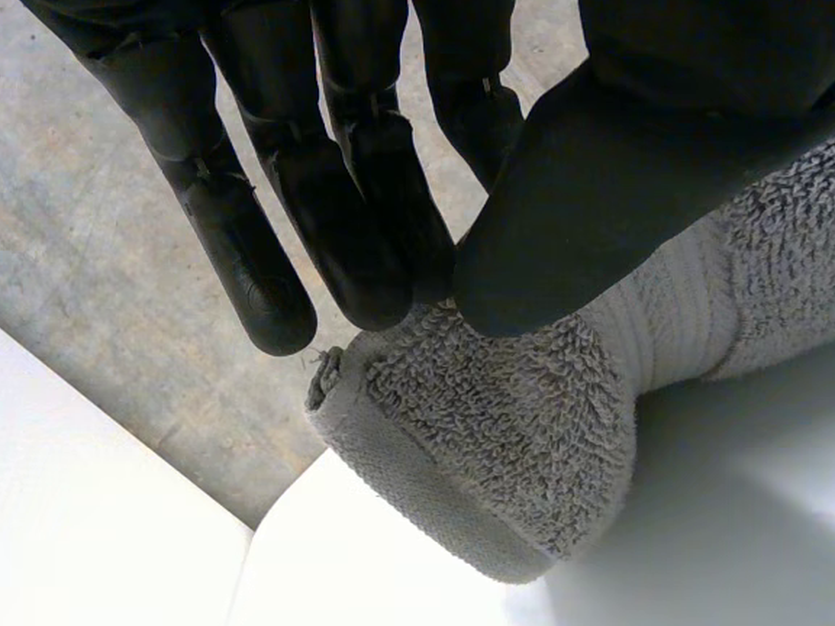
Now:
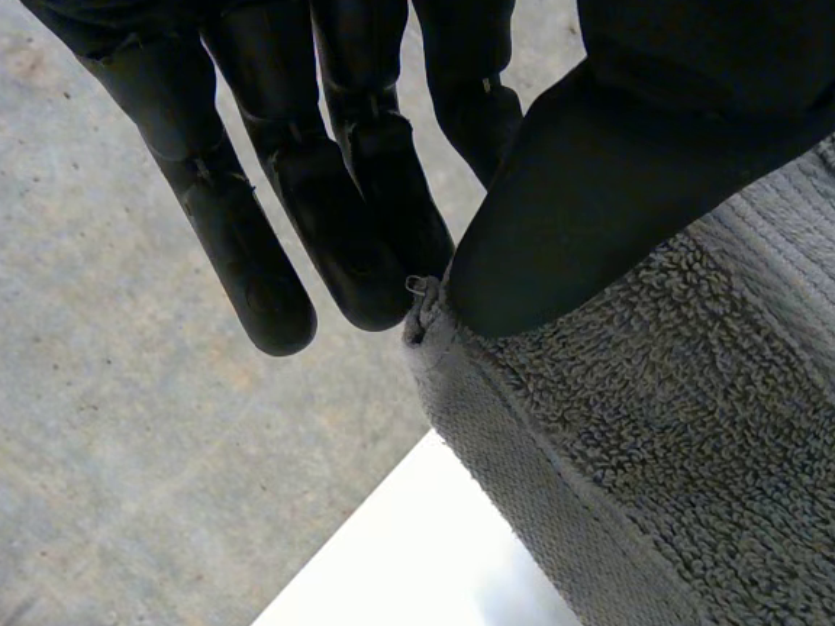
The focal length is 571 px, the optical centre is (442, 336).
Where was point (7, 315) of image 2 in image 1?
[155, 228]
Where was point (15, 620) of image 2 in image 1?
[167, 439]
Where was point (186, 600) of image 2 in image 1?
[278, 434]
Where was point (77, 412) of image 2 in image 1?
[203, 299]
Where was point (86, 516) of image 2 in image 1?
[211, 372]
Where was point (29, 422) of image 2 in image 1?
[171, 305]
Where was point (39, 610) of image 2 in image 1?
[182, 434]
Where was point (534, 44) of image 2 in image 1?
[546, 15]
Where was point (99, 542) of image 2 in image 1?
[219, 391]
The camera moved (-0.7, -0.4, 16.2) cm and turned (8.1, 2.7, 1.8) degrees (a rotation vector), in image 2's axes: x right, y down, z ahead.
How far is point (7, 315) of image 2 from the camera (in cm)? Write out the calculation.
Match in image 1: (155, 228)
Lens distortion: small
With the camera's turn undone = (155, 228) rotated by (-8.1, -2.7, -1.8) degrees = (123, 318)
Parallax in x = 123 − 7 = 116 px
Pixels from centre = 123 − 442 = -319 px
Depth = (focal length × move right − pixels from centre × move ahead) ÷ parallax = (571 × (-0.7) − (-319) × 16.2) ÷ 116 = (-399.7 − (-5167.8)) ÷ 116 = 4768.1 ÷ 116 = 41.1 cm
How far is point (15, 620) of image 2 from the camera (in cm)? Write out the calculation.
Match in image 1: (167, 439)
Lens distortion: small
With the camera's turn undone = (167, 439) rotated by (-8.1, -2.7, -1.8) degrees = (127, 539)
Parallax in x = 127 − 15 = 112 px
Pixels from centre = 127 − 442 = -315 px
Depth = (focal length × move right − pixels from centre × move ahead) ÷ parallax = (571 × (-0.7) − (-315) × 16.2) ÷ 112 = (-399.7 − (-5103)) ÷ 112 = 4703.3 ÷ 112 = 42.0 cm
